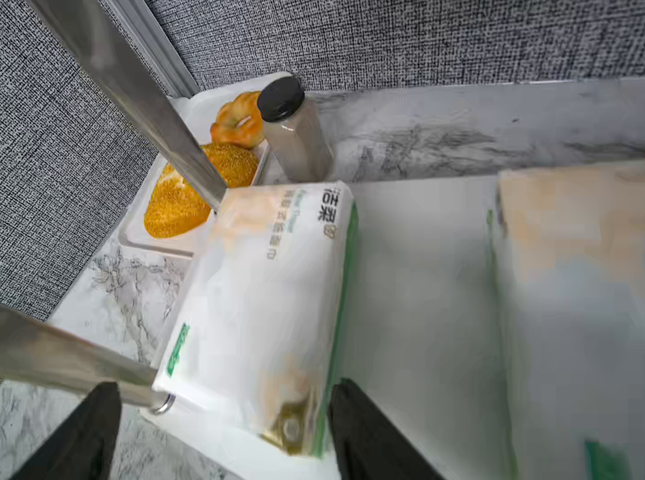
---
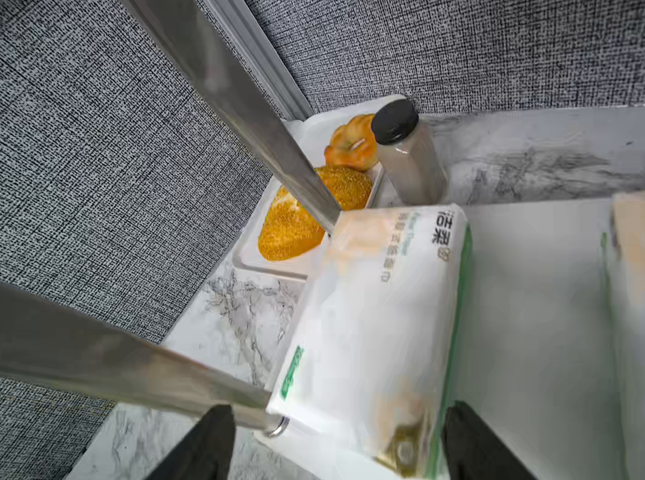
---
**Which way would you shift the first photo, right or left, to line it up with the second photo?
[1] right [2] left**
1

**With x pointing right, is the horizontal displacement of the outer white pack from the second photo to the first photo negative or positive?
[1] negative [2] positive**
1

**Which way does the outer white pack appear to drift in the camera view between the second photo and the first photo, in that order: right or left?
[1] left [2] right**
1

